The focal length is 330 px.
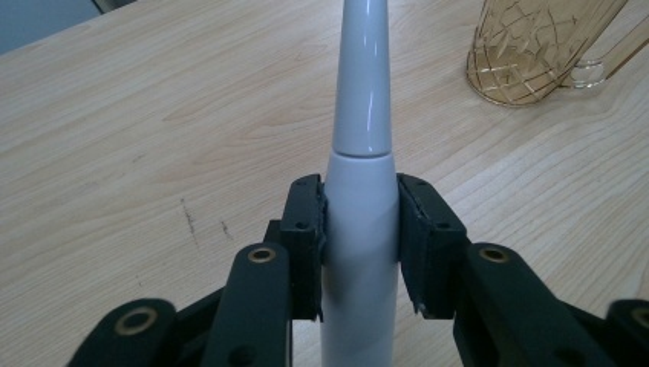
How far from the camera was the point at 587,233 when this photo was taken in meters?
0.206

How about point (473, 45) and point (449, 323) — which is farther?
point (473, 45)

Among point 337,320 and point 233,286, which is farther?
point 337,320

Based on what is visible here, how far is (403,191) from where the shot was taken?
0.307 feet

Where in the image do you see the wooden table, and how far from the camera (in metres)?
[140,138], 0.270 metres

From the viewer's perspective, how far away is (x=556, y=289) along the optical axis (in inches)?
7.59

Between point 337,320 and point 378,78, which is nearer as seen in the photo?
point 378,78

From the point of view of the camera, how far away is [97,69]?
0.314 metres

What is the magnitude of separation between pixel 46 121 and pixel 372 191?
0.330 metres

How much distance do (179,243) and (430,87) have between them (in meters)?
0.224

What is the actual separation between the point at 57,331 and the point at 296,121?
210mm

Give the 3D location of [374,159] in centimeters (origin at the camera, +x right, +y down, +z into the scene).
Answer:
(1.2, -0.6, 8.4)

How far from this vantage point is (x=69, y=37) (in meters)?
0.341

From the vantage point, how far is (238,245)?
0.724 feet

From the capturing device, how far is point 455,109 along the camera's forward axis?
0.846 feet

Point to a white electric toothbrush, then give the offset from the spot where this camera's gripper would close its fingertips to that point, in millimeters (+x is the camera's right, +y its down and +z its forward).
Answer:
[363,175], offset (0, -10, -29)

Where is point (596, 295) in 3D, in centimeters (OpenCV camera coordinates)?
(15.6, 6.4, 18.9)

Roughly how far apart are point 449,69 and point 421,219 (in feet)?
0.781

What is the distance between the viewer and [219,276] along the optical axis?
212 mm
